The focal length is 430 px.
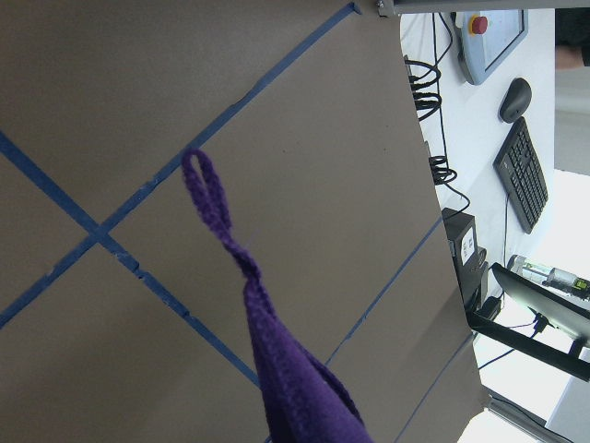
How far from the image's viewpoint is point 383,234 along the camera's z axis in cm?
62.0

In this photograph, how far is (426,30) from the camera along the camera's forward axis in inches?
27.34

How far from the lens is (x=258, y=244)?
0.462 m

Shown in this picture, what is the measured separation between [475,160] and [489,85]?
0.158m

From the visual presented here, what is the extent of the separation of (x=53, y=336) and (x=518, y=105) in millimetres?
1003

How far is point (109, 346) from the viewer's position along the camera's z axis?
1.244ft

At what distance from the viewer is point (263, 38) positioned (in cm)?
38.8

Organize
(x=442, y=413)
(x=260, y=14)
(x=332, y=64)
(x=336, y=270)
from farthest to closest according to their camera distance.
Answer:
1. (x=442, y=413)
2. (x=336, y=270)
3. (x=332, y=64)
4. (x=260, y=14)

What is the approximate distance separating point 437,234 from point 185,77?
0.521 metres

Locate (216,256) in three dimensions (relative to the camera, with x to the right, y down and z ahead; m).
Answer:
(-0.079, 0.033, 0.429)

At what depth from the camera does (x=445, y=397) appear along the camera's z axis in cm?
100.4

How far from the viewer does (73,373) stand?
365 millimetres

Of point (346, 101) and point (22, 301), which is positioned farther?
point (346, 101)

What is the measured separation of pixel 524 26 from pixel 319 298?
2.381ft

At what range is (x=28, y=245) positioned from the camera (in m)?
0.311

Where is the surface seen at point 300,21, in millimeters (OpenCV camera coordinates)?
(5, -193, 409)

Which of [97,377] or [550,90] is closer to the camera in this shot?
[97,377]

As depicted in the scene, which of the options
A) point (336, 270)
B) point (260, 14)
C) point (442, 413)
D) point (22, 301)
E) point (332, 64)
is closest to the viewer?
point (22, 301)

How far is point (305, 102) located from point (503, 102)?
27.58 inches

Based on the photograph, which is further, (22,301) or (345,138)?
(345,138)

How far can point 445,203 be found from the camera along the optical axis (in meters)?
0.908

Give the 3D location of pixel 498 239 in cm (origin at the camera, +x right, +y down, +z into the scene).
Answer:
(56.4, 4.5, 118.6)

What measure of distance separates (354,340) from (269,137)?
1.204ft
